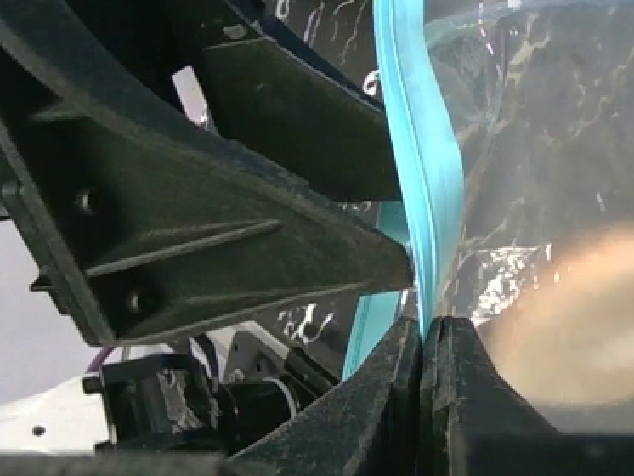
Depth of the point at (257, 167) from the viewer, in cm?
18.7 cm.
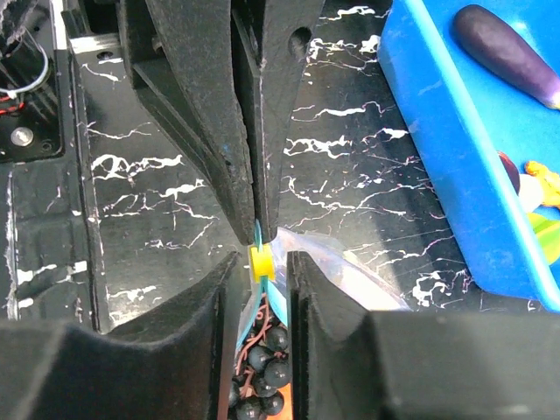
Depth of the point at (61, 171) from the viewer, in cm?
38.5 cm.
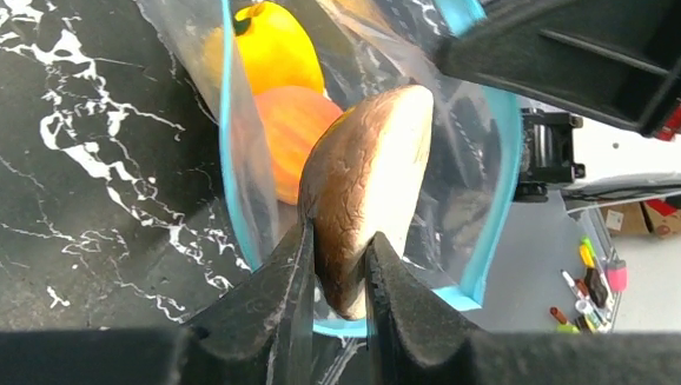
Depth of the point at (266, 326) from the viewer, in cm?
7.7 cm.
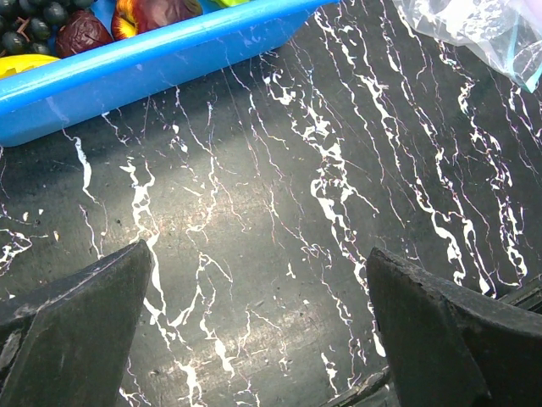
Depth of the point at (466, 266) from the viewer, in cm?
46.2 cm.
